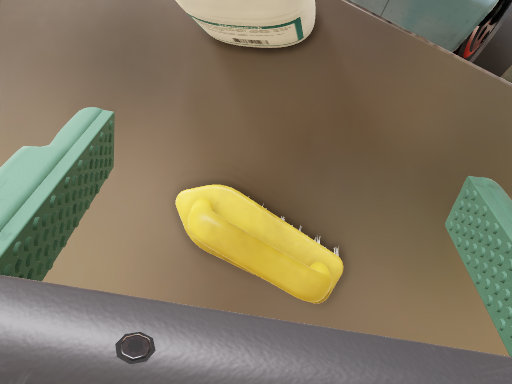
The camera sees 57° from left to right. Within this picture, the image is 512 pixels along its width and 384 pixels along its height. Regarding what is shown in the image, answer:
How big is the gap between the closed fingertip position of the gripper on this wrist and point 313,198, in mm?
300

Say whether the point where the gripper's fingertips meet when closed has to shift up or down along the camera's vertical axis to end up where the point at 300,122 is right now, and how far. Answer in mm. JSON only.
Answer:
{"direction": "up", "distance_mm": 58}

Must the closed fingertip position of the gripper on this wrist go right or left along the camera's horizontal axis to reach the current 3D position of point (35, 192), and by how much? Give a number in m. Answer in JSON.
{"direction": "left", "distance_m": 0.058}

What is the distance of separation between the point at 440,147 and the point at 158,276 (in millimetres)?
297

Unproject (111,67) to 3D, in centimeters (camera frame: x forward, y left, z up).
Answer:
(46.4, 14.1, 12.2)

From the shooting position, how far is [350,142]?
439mm

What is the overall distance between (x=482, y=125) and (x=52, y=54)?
41.4 centimetres

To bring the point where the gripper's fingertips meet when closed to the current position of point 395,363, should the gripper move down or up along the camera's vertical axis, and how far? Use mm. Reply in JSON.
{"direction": "down", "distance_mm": 30}

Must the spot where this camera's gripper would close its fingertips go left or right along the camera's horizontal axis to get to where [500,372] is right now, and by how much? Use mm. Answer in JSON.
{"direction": "right", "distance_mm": 23}

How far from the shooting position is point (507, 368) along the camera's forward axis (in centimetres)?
6.6

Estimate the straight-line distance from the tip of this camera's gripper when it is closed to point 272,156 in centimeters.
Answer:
29.9

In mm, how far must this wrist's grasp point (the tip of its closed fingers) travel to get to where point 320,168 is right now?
298

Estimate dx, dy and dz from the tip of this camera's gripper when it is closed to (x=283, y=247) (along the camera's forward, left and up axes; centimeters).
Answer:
(26.8, -1.4, -5.6)

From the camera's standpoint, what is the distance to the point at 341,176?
0.44 meters

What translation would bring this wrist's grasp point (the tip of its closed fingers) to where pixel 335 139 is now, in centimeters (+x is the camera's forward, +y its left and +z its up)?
(28.9, -6.4, 4.2)

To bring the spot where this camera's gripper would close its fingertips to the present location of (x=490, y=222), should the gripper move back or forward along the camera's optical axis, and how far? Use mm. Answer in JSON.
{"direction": "back", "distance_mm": 20}

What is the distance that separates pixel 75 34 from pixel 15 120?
0.11m

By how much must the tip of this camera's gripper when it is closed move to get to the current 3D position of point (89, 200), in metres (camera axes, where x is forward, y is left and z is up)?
(-0.021, 0.056, -0.009)

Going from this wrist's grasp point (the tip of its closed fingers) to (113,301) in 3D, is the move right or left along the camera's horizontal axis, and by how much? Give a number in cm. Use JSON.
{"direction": "left", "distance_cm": 3.0}

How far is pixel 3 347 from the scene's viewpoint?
55 millimetres
